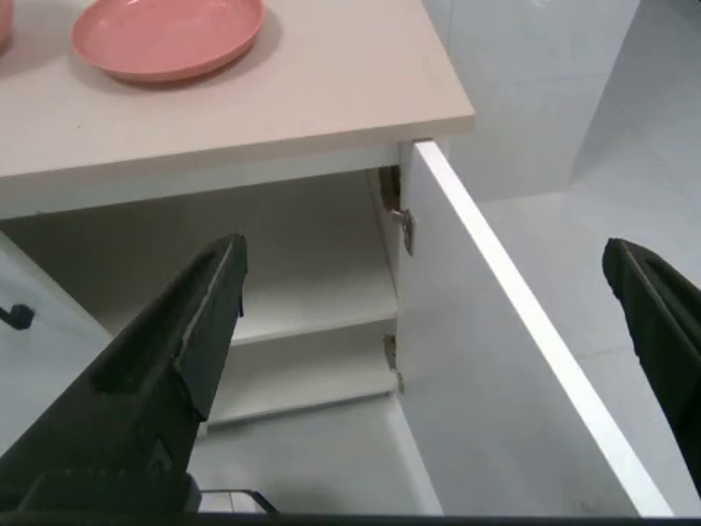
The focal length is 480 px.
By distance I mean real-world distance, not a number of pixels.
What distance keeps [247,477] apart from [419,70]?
0.843 metres

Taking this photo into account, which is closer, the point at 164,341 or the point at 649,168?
the point at 164,341

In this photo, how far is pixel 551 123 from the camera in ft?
3.889

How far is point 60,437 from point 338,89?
0.383m

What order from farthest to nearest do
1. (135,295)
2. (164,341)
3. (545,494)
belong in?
(135,295), (545,494), (164,341)

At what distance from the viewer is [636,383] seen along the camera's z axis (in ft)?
3.347

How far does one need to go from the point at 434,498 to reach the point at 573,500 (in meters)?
0.663

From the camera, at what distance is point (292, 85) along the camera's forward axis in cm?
41.7

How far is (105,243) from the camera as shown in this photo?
0.797 metres

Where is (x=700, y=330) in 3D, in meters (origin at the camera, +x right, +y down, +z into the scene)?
(0.066, 0.013, 0.083)

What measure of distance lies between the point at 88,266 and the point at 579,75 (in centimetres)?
108.6

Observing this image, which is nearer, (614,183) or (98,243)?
(98,243)

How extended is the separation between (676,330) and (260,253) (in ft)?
2.353

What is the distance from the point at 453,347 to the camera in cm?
47.4

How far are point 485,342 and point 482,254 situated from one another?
0.083 metres

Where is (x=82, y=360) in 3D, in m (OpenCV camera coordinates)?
(-0.343, 0.125, 0.645)

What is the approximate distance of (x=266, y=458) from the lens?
0.973 m

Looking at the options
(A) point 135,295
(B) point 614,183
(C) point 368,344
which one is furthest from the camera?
(B) point 614,183

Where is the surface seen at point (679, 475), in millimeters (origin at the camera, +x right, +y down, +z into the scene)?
(669, 433, 905)

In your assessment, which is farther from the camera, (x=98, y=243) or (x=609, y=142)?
(x=609, y=142)

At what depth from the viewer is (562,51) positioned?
39.92 inches

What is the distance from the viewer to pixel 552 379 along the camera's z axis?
285 millimetres

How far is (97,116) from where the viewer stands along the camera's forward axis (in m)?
0.401
